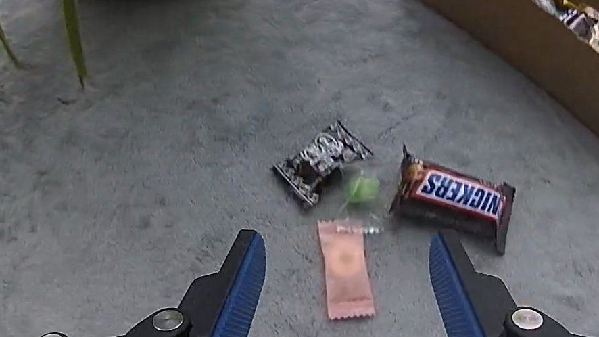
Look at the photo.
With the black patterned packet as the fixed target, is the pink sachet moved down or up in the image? up
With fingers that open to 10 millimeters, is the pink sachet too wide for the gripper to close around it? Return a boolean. true
